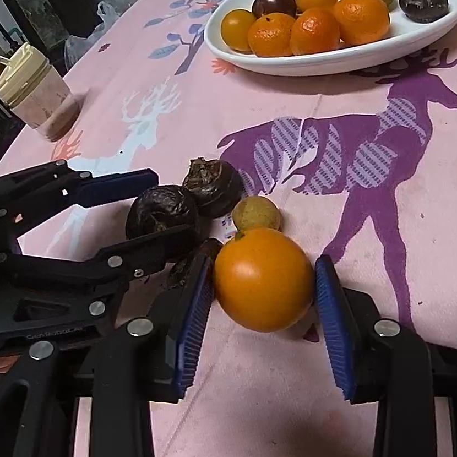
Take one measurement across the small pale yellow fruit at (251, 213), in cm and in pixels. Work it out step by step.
Real span ≈ 2.4 cm
Opposite edges: (231, 214), (279, 212)
Apparent span = √((279 − 231)² + (214 − 212)²) = 48 px
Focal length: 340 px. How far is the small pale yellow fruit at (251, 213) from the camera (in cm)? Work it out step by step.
Distance = focal length × real span / apparent span = 340 × 2.4 / 48 = 17.0 cm
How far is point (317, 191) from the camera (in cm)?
18.8
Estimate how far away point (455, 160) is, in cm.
16.0
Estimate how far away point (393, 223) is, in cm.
15.6
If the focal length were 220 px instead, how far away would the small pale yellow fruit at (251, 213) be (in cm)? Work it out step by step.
Distance = focal length × real span / apparent span = 220 × 2.4 / 48 = 11.0 cm
